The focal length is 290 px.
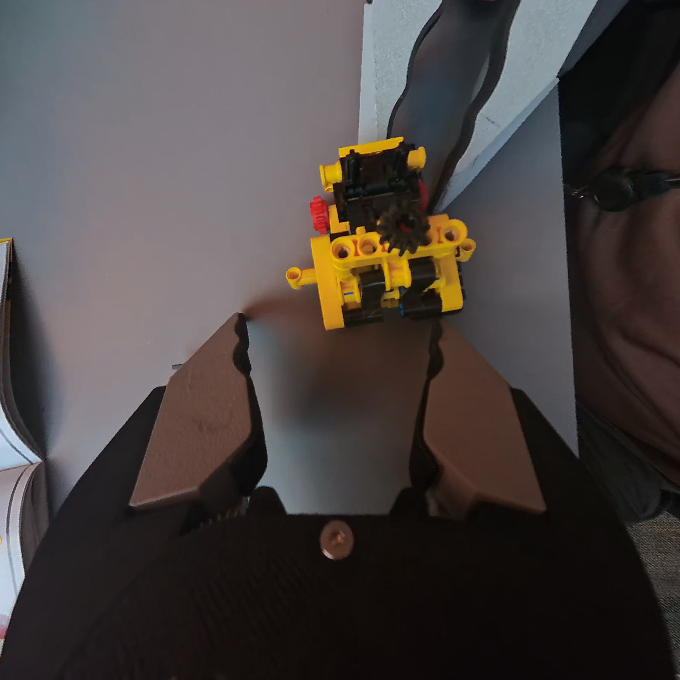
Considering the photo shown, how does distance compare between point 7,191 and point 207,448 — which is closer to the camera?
point 207,448

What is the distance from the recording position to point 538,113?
0.160 m

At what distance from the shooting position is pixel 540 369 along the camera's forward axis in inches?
5.91

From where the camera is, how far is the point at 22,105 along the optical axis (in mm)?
158

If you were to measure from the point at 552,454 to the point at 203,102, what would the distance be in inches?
8.79

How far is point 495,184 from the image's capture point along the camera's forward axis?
15.7 cm

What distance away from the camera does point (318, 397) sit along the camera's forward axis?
0.489 feet

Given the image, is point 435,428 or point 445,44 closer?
point 435,428

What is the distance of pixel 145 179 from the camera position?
0.511 ft

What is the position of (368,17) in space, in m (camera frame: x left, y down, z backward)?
(-0.010, -0.119, -0.106)

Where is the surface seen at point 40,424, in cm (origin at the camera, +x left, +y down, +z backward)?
(15.4, 4.3, -14.6)

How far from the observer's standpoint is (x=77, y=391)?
14.8 cm

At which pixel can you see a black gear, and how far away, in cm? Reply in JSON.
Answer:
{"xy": [403, 230], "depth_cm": 8.5}

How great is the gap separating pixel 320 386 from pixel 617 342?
0.745ft

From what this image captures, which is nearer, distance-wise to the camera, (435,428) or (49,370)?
(435,428)

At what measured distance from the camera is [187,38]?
161mm

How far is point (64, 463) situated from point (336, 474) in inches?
5.45

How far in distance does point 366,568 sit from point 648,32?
0.408 meters
